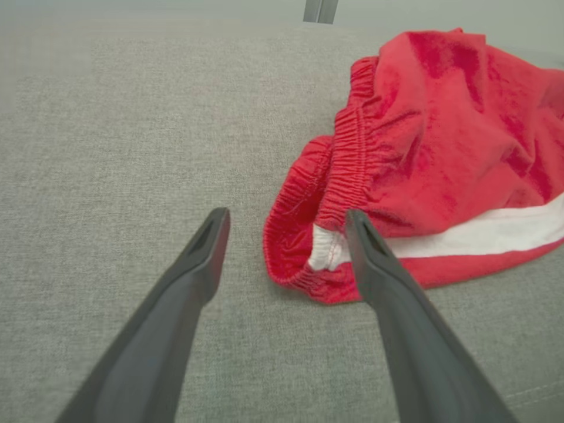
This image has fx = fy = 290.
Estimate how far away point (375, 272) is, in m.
0.078
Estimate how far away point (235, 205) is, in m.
0.177
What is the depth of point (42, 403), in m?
0.114
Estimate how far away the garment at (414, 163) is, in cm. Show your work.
True size ≈ 15.4 cm
Edges: (351, 69), (488, 273)
Apparent size = sqrt((488 - 351)^2 + (273 - 69)^2) = 246 px
Depth = focal length * true size / apparent size = 290 * 15.4 / 246 = 18.2 cm
